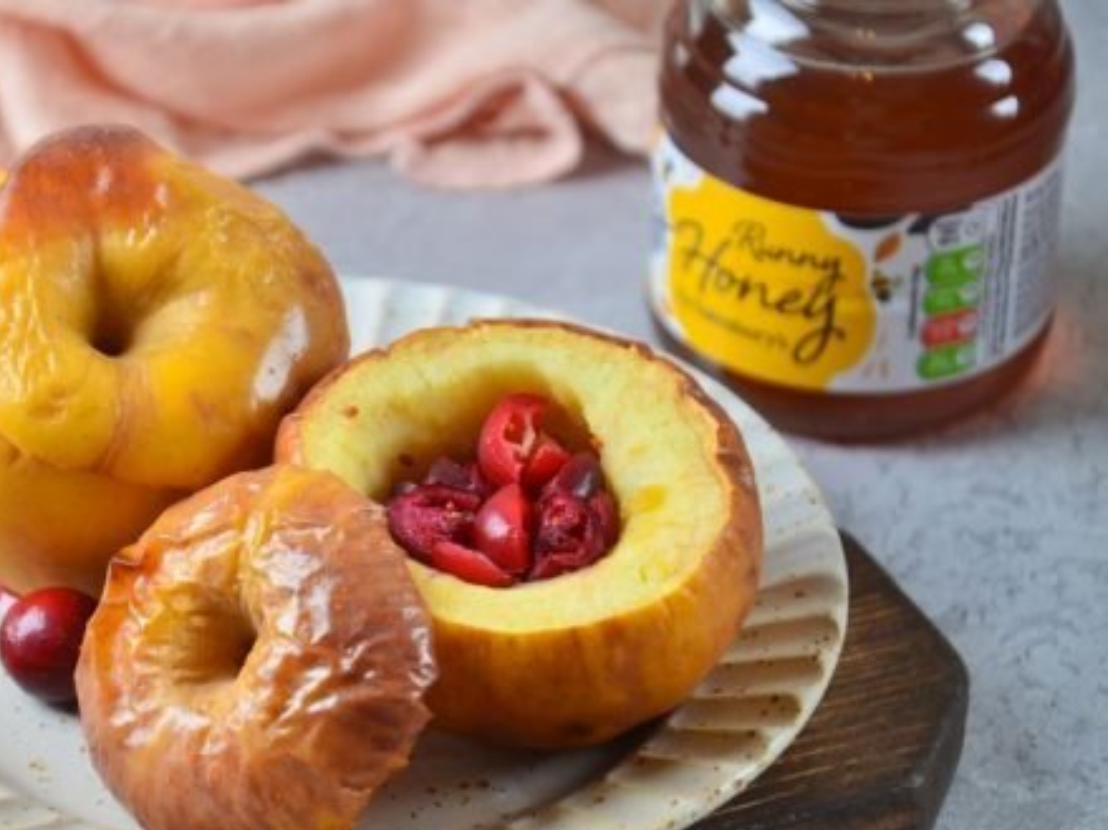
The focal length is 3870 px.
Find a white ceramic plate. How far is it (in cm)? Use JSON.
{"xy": [61, 826], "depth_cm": 62.1}
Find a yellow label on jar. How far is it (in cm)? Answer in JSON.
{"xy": [849, 281], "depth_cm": 74.1}
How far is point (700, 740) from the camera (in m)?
0.636
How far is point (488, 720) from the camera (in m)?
0.623
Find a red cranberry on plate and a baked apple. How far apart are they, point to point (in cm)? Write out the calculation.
Red cranberry on plate: at (46, 642), depth ≈ 65.9 cm
Baked apple: at (566, 614), depth ≈ 61.1 cm
Gap in the image plane ≈ 8.6 cm
Depth gap = 65.9 - 61.1 = 4.8 cm
Total distance = √(gap in the image plane² + depth gap²) = √(8.6² + 4.8²) = 9.8 cm
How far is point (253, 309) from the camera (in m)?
0.652
